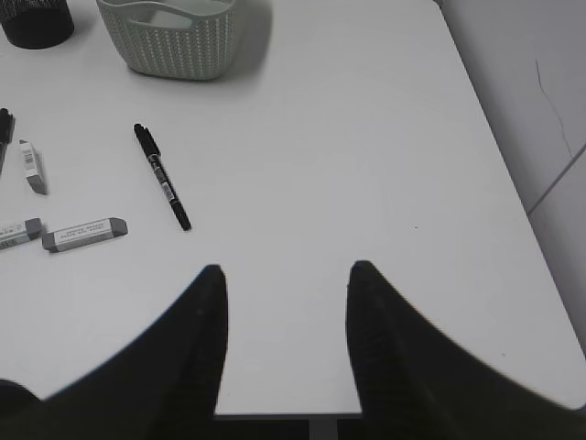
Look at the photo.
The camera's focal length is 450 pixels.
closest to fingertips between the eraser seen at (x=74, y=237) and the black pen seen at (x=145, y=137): eraser
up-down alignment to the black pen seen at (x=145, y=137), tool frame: 5.4 cm down
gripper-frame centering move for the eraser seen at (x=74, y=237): 17.4 cm left, then 10.8 cm down
